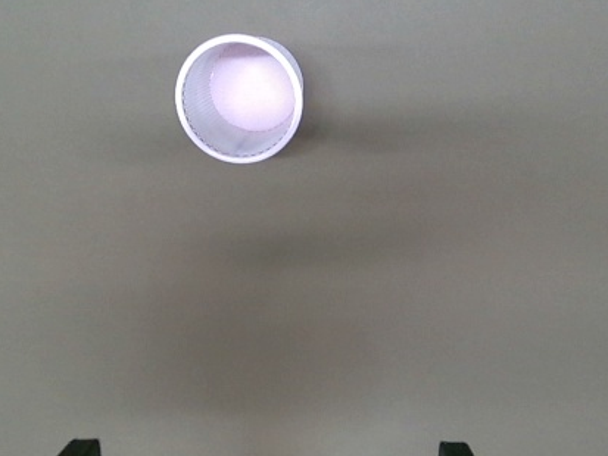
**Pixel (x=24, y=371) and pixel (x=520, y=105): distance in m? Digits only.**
0.572

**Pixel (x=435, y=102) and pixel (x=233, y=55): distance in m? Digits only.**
0.178

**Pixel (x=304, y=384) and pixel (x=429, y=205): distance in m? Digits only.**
0.234

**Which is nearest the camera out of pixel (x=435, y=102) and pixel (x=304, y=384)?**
pixel (x=435, y=102)

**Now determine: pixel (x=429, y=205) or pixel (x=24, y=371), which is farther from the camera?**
pixel (x=24, y=371)

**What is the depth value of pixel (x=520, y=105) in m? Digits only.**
0.494

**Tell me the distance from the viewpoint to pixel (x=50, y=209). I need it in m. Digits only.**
0.547

